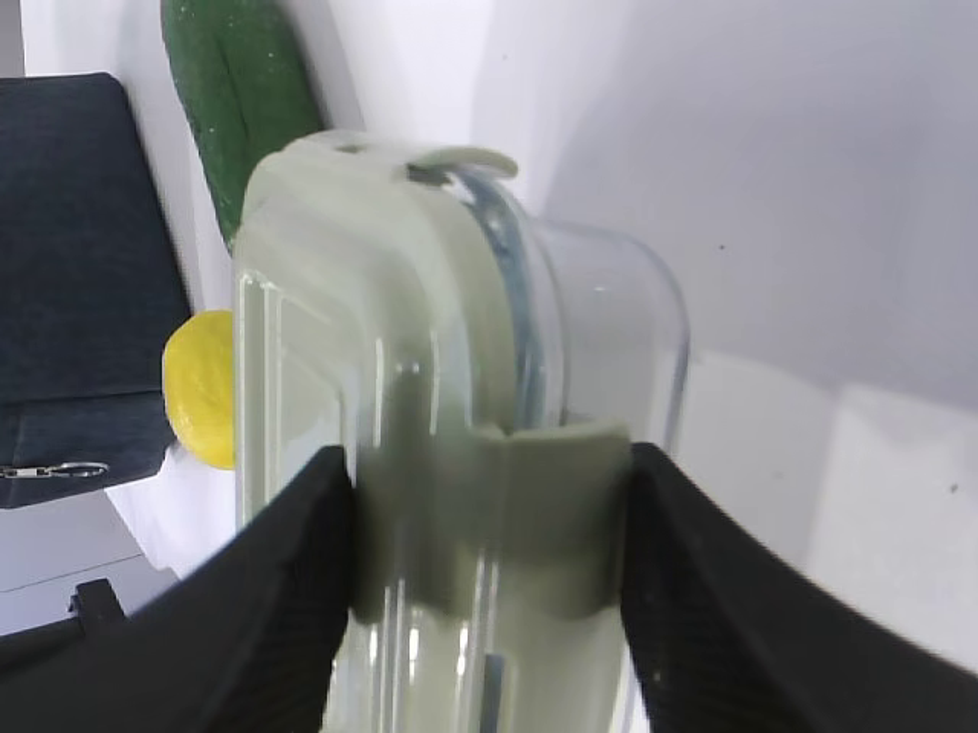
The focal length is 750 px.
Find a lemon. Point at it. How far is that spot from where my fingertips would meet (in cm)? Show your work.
Where the fingertips would meet: at (485, 495), depth ≈ 12.1 cm
Lemon: at (205, 388), depth ≈ 29.8 cm
Forward = object depth − fingertip depth = 29.8 − 12.1 = 17.7 cm
Right of the fingertips ≈ -11.2 cm
Down from the fingertips ≈ -0.6 cm
Total distance = √(forward² + right² + down²) = √(17.7² + (-11.2)² + (-0.6)²) = 21.0 cm
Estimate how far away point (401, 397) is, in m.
0.10
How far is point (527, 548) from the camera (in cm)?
9.5
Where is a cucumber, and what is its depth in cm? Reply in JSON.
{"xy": [246, 93], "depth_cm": 24.7}
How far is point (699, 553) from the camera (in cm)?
8.6
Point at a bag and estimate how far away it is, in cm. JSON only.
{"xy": [77, 274], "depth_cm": 38.8}
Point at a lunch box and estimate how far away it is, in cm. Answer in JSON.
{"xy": [414, 382], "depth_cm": 9.4}
